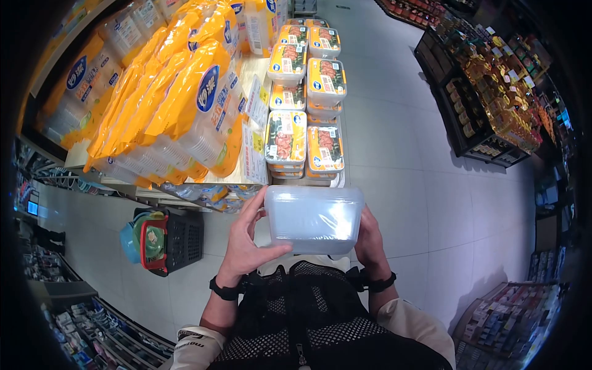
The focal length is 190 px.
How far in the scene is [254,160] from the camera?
0.453 meters

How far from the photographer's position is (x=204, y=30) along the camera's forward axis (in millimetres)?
335

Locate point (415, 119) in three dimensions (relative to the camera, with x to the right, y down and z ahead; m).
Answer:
(1.364, -0.773, 1.864)

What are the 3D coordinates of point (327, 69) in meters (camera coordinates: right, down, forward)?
(0.087, -0.363, 0.516)

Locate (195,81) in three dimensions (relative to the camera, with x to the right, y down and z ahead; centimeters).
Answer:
(-19.8, -19.6, 28.1)

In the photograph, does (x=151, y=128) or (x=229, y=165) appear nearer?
(x=151, y=128)

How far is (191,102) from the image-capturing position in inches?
11.09

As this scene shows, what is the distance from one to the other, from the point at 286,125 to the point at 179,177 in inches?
13.51

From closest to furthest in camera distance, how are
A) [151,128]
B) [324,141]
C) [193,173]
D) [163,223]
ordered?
[151,128] < [193,173] < [324,141] < [163,223]

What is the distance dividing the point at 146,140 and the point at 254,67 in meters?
0.510

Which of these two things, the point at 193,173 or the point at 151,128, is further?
the point at 193,173

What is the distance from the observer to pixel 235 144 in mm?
476

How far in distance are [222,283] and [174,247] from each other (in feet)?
2.653

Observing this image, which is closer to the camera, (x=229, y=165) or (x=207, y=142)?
(x=207, y=142)

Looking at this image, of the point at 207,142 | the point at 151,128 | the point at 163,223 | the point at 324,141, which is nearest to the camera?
the point at 151,128

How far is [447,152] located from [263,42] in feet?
6.893

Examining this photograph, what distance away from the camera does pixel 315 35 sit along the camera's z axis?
1.851 ft

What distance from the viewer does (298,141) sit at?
1.747 feet

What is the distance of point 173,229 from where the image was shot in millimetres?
863

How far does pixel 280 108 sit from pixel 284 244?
42.2cm

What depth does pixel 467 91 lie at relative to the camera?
4.539 ft

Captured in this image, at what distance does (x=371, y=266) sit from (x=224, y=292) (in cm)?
28.6

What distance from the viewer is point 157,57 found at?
0.309 m
